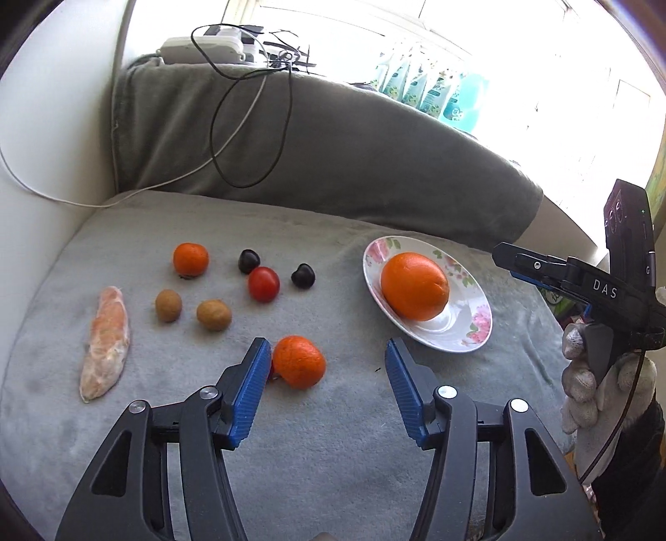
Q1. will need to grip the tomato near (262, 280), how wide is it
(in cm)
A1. 2.9 cm.

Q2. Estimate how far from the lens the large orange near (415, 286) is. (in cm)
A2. 22.6 cm.

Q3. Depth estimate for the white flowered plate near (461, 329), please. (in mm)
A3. 260 mm.

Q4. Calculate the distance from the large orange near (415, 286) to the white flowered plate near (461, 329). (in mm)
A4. 94 mm.

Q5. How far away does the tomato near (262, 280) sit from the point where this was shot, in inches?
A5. 8.9 in.

